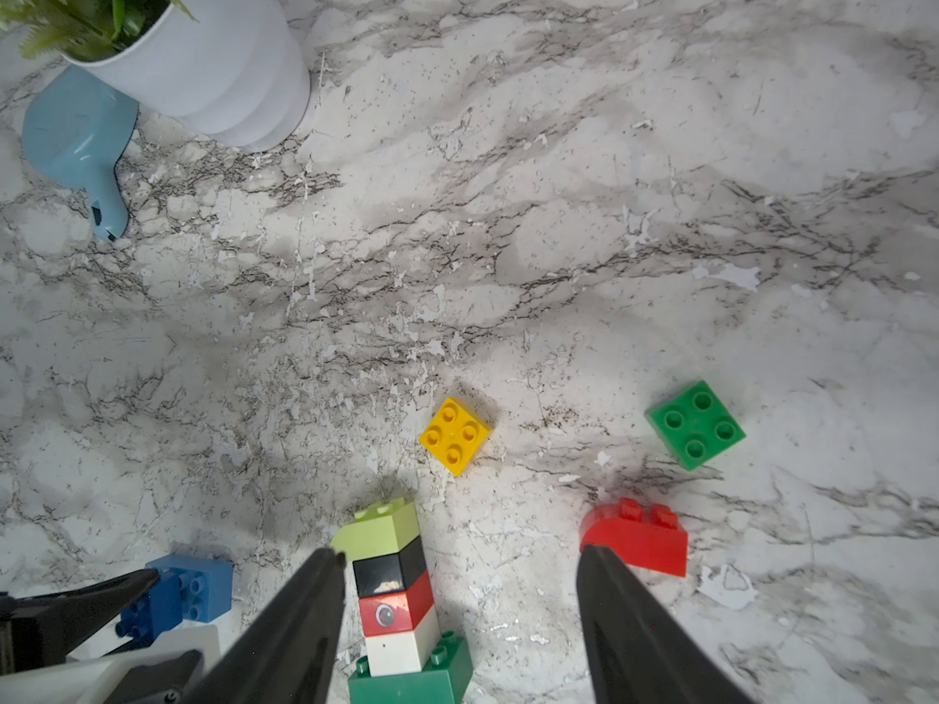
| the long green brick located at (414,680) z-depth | 8 inches. |
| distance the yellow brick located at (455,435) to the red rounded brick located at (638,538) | 4 inches. |
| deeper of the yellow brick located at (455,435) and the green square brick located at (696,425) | The yellow brick. |
